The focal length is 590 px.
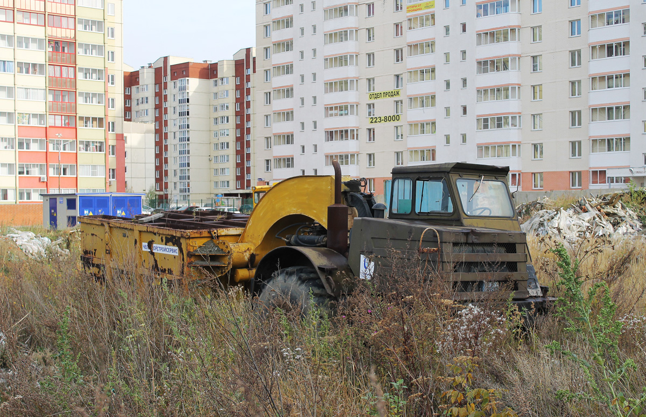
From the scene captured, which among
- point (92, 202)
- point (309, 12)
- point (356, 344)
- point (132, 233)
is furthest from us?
point (309, 12)

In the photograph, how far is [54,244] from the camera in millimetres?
14492

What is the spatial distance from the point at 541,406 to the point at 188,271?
19.3 ft

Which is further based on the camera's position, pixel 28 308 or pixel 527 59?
pixel 527 59

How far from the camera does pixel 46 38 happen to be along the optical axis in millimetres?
65625

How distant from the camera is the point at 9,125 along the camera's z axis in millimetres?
64562

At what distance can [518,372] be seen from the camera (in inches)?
212

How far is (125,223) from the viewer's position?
11086 millimetres

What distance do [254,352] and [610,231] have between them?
51.4ft

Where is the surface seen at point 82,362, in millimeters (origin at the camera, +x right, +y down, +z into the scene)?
(-2578, 1644, 6352)

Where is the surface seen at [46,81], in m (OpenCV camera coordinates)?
(-30.88, -14.14, 66.19)

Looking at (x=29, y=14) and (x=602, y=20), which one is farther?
(x=29, y=14)

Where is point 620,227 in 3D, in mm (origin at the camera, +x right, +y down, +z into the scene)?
(9153, 570, 18234)

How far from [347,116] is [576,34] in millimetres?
22197

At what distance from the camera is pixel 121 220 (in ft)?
39.9

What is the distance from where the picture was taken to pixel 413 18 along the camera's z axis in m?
56.3

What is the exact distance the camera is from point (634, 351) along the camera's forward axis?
619 centimetres

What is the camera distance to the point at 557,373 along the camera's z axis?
5160 millimetres

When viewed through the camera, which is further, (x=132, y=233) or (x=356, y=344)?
(x=132, y=233)

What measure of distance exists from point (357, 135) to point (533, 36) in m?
18.9

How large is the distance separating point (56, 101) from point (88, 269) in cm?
6179

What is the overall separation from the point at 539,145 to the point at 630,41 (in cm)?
1039

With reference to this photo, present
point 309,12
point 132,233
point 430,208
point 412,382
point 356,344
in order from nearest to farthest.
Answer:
1. point 412,382
2. point 356,344
3. point 430,208
4. point 132,233
5. point 309,12
